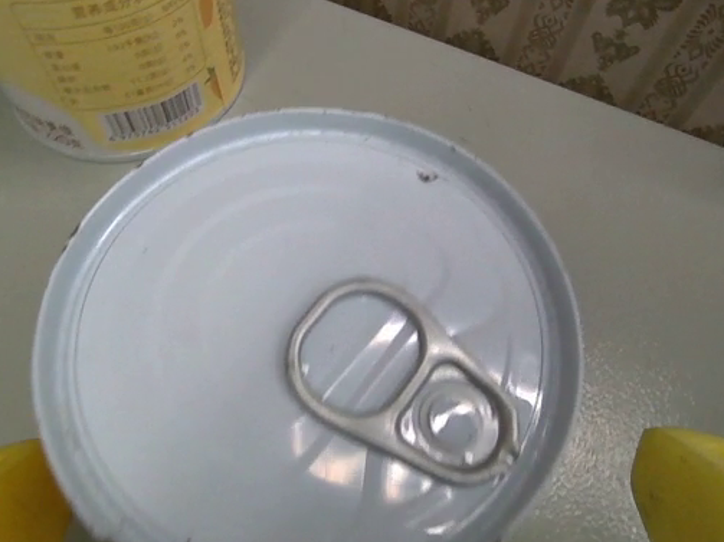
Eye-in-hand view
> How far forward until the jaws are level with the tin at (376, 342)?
0.012 metres from the fingertips.
